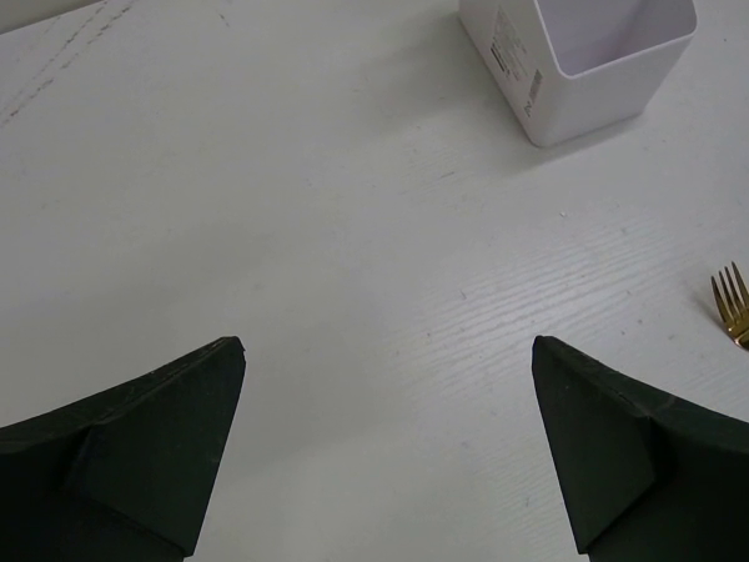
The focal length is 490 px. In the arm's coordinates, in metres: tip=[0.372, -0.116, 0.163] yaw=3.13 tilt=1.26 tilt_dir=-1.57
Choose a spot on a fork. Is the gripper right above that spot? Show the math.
Fork: pixel (747, 330)
Where the gripper would land: (404, 414)
Error right in the picture: about 0.209 m
Error up in the picture: about 0.046 m
Picture right, in the arm's axes = (cos(yaw), sin(yaw)) = (cos(3.13), sin(3.13)) = (-1.000, 0.012)
Picture up, in the arm's axes = (-sin(yaw), cos(yaw)) = (-0.012, -1.000)
Move = error right * picture right + error up * picture up = 0.209 * (-1.000, 0.012) + 0.046 * (-0.012, -1.000) = (-0.210, -0.043) m
New position = tip + move = (0.372, -0.116) + (-0.210, -0.043) = (0.162, -0.159) m
Length of the move = sqrt((-0.210)^2 + (-0.043)^2) = 0.214 m
Lined up (within 0.02 m)? 0.214 >= 0.02, so no
